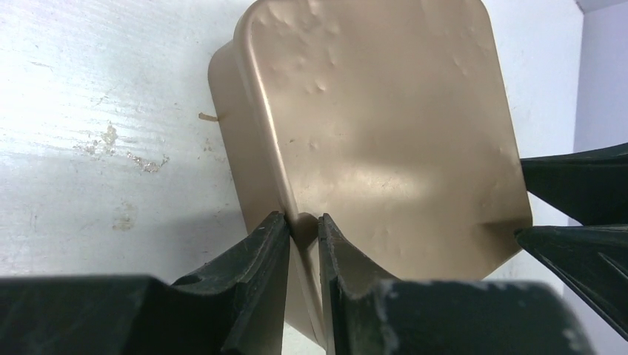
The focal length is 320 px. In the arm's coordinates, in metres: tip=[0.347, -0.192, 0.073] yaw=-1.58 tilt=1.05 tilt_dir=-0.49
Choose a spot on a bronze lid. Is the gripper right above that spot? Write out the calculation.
Bronze lid: pixel (385, 110)
Where the gripper would land: (301, 217)
Offset right in the picture ~ 0.045 m
Offset up in the picture ~ 0.053 m
Picture right, in the arm's axes = (cos(yaw), sin(yaw)) = (cos(-1.58), sin(-1.58)) = (-0.009, -1.000)
Picture up, in the arm's axes = (-sin(yaw), cos(yaw)) = (1.000, -0.009)
Move = offset right * picture right + offset up * picture up = 0.045 * (-0.009, -1.000) + 0.053 * (1.000, -0.009) = (0.053, -0.045) m
New position = tip + move = (0.347, -0.192) + (0.053, -0.045) = (0.400, -0.237) m
Distance to move = sqrt(0.053**2 + (-0.045)**2) = 0.070 m
Lined up (within 0.02 m)? 0.070 >= 0.02, so no
